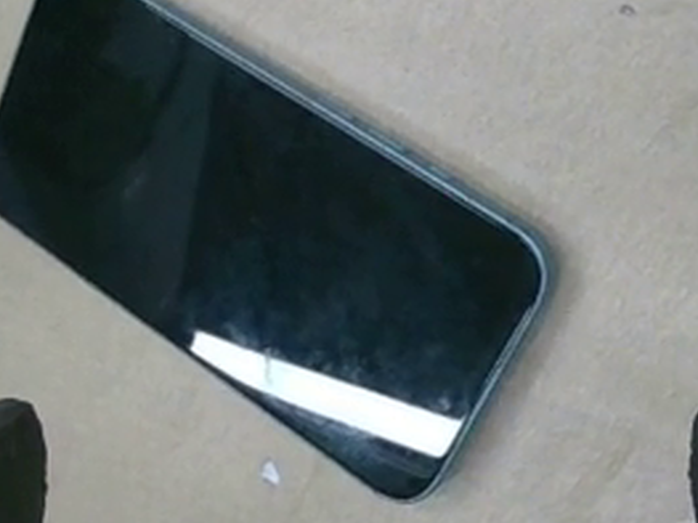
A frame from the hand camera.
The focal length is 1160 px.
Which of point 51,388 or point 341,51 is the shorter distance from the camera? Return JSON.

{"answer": "point 341,51"}

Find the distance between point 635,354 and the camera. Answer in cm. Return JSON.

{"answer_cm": 24.0}

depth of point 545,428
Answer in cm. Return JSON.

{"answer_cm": 25.2}

